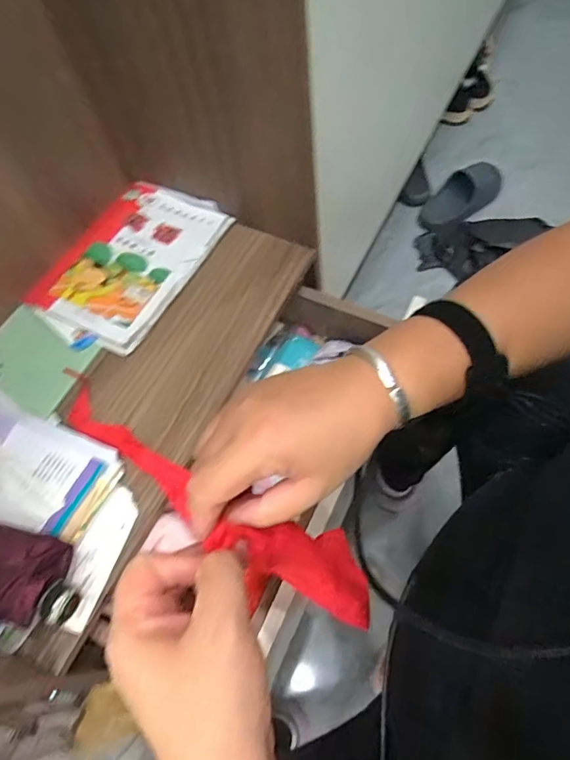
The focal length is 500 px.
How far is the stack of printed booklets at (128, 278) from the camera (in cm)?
72.1
